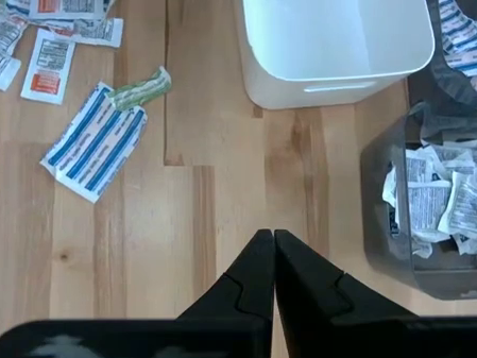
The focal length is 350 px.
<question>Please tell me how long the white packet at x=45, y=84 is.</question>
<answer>Maybe 57 millimeters.</answer>
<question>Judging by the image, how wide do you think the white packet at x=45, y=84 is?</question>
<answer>That'd be about 32 millimeters.</answer>
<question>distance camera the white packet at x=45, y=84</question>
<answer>I'd say 289 millimeters.</answer>
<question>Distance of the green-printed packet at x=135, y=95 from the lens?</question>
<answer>Its depth is about 298 millimeters.</answer>
